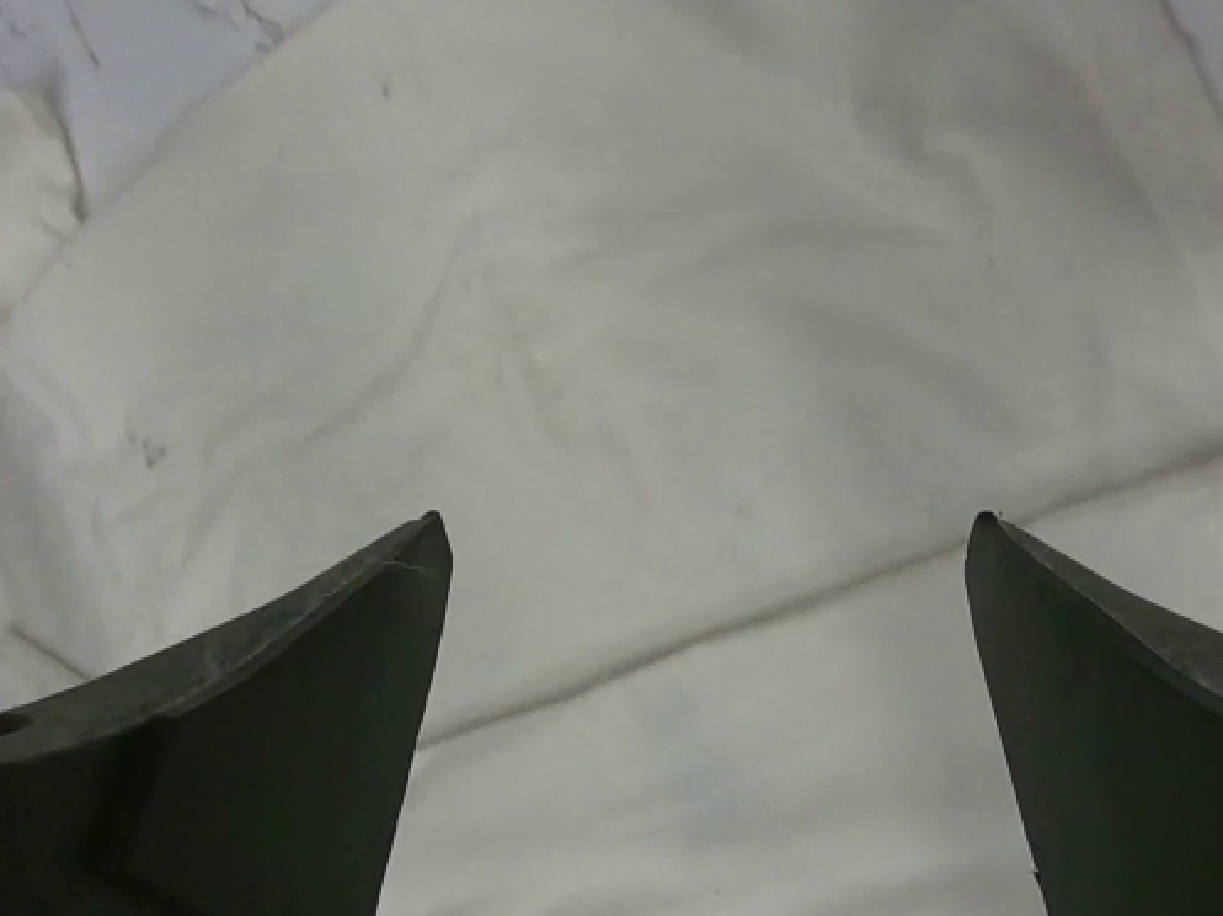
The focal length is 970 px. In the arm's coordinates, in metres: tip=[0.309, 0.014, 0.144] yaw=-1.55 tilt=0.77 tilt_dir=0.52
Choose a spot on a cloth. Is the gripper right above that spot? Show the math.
Cloth: at (756, 210)
Going straight down, the gripper lands at: (909, 395)
Offset right in the picture ≈ -0.044 m
Offset up in the picture ≈ 0.050 m
Picture right, in the arm's axes = (cos(yaw), sin(yaw)) = (cos(-1.55), sin(-1.55)) = (0.021, -1.000)
Picture up, in the arm's axes = (-sin(yaw), cos(yaw)) = (1.000, 0.021)
Move = offset right × picture right + offset up × picture up = -0.044 × (0.021, -1.000) + 0.050 × (1.000, 0.021) = (0.049, 0.045) m
Goal = tip + move = (0.309, 0.014) + (0.049, 0.045) = (0.358, 0.059) m
Distance to move = √(0.049² + 0.045²) = 0.067 m
Lined up (within 0.02 m)? 0.067 ≥ 0.02, so no
